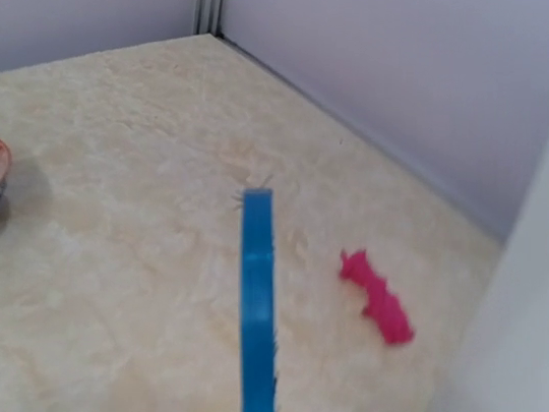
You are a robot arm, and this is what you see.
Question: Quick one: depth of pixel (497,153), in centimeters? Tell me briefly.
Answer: The estimated depth of pixel (497,153) from the camera is 55.9 cm.

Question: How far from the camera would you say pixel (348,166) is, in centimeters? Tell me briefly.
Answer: In camera coordinates, pixel (348,166) has a depth of 61.1 cm.

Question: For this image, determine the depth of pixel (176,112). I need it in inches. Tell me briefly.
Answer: The z-distance from the camera to pixel (176,112) is 24.9 in.

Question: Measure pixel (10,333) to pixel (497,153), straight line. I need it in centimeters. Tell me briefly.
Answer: The distance from pixel (10,333) to pixel (497,153) is 51.6 cm.

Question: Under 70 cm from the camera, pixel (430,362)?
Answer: yes

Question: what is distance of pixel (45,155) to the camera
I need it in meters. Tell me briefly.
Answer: In camera coordinates, pixel (45,155) has a depth of 0.520 m.

